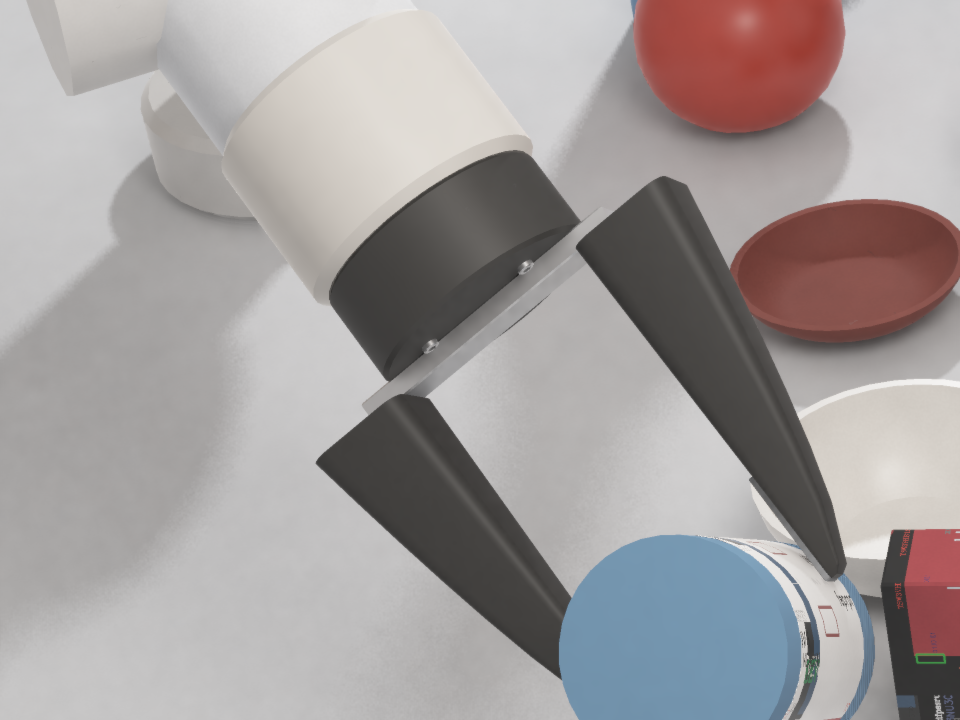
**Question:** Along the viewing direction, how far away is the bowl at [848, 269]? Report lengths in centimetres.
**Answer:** 131.9 centimetres.

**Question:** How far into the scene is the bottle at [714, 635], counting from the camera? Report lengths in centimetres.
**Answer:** It's about 93.0 centimetres away.

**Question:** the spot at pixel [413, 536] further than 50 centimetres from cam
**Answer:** yes

